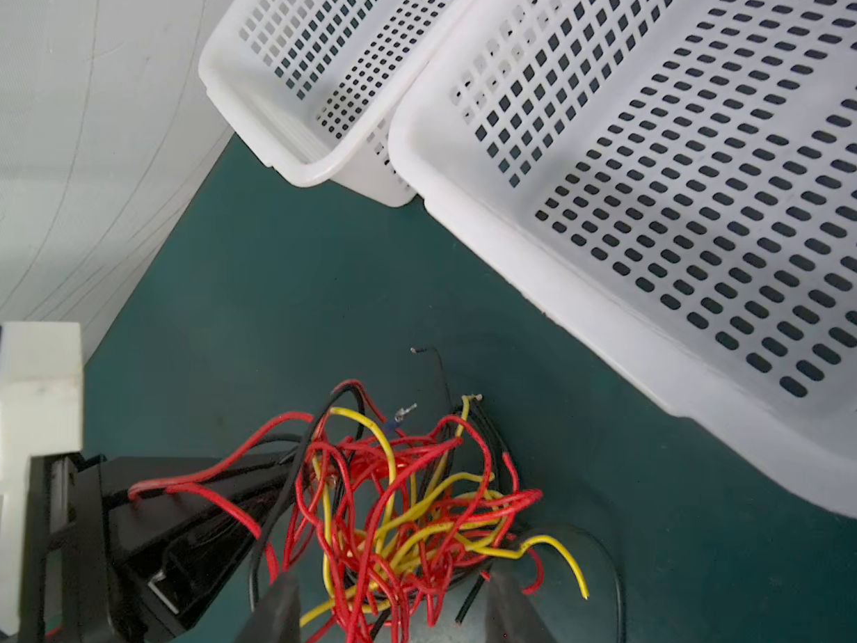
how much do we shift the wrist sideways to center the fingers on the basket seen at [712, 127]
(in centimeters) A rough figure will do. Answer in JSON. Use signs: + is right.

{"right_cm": 19}

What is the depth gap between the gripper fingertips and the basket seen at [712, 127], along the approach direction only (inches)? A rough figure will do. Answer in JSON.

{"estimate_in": 9}

